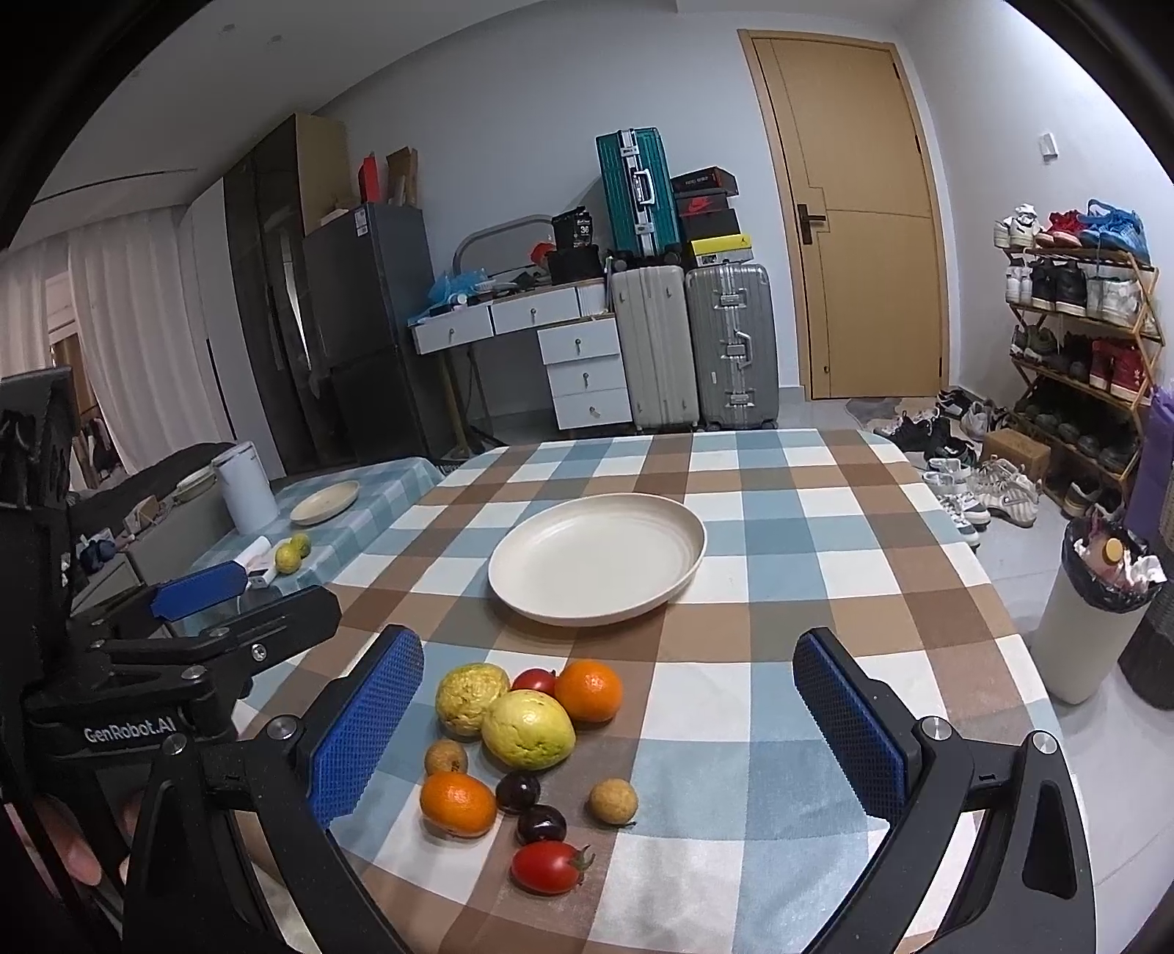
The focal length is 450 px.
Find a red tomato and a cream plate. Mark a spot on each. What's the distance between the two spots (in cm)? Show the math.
Red tomato: at (544, 866), depth: about 16.0 cm
Cream plate: at (593, 561), depth: about 42.6 cm
Difference across the image: about 11.8 cm
Depth difference = 42.6 - 16.0 = 26.6 cm
Distance = sqrt(difference across the image^2 + depth difference^2) = sqrt(11.8^2 + 26.6^2) = 29.1 cm
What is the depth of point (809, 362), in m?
2.194
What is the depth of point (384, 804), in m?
0.214
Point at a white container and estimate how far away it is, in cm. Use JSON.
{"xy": [242, 478], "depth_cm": 88.5}
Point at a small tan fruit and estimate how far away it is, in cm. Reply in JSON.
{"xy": [613, 800], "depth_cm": 19.3}
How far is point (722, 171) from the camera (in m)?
1.560
